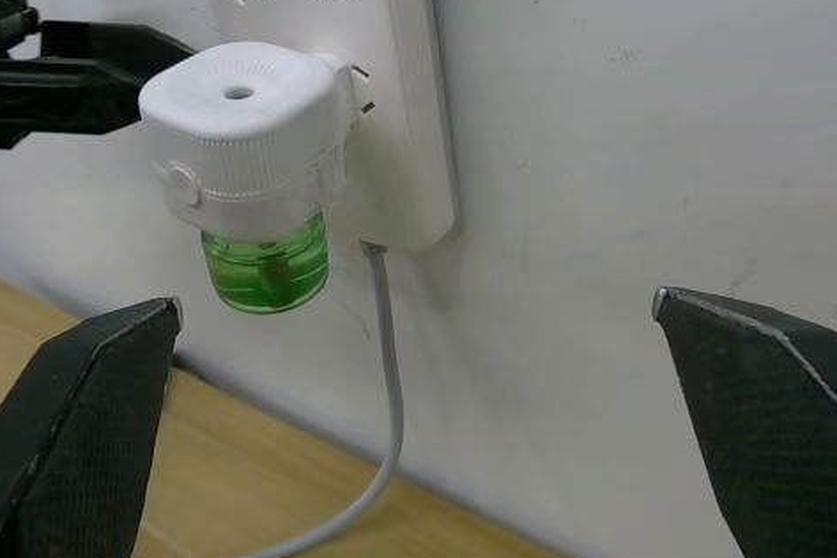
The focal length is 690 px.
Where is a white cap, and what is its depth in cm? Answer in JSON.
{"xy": [248, 121], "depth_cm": 19.3}
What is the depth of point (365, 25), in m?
0.229
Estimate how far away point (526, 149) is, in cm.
25.6
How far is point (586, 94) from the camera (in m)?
0.232
